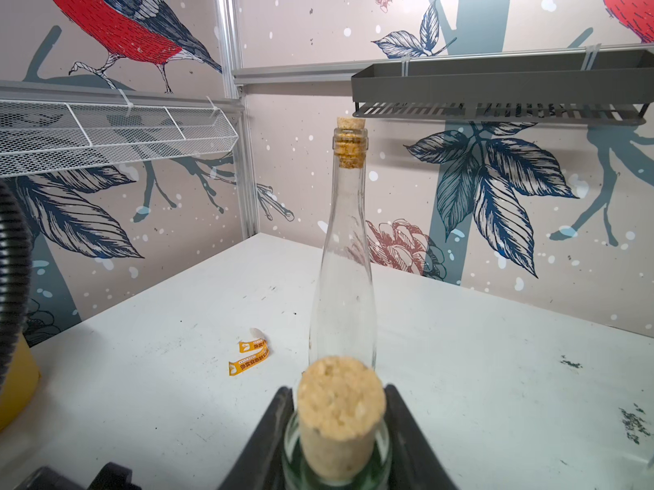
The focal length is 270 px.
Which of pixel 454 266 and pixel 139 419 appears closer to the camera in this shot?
pixel 139 419

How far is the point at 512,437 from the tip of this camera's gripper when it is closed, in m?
0.364

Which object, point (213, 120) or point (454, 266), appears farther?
point (213, 120)

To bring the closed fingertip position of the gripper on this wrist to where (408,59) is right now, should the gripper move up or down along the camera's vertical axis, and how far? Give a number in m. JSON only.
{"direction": "up", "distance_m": 0.374}

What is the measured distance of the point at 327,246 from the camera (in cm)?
25.1

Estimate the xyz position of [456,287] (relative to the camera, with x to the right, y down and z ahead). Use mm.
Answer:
(292, 89, 608)

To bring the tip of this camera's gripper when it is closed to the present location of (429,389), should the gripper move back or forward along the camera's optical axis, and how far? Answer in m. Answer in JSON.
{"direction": "forward", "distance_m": 0.291}

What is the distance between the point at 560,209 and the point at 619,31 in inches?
10.43

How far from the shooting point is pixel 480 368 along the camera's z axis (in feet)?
1.370

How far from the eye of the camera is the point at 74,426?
0.347m

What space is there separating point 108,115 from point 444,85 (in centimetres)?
57.3

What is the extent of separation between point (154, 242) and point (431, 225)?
65.7cm

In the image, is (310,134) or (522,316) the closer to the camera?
(522,316)

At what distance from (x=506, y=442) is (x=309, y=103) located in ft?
2.335

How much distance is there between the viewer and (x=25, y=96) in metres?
0.413

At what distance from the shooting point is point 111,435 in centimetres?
33.8

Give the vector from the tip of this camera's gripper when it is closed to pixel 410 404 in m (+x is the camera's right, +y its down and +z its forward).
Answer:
(0.110, 0.150, 0.273)

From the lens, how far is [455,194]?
59.6cm

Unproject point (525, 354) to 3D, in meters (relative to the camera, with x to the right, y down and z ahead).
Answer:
(0.326, 0.166, 0.440)

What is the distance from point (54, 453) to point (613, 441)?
0.651 metres

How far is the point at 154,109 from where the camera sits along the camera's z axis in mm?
563

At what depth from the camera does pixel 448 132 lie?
564 mm

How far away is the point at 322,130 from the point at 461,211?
0.382 metres

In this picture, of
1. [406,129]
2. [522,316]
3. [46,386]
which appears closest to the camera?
[46,386]

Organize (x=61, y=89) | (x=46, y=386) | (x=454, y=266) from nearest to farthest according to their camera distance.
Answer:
(x=46, y=386), (x=61, y=89), (x=454, y=266)

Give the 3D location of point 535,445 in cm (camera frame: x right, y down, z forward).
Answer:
(24.8, 22.2, 32.0)

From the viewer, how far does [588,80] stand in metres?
0.322
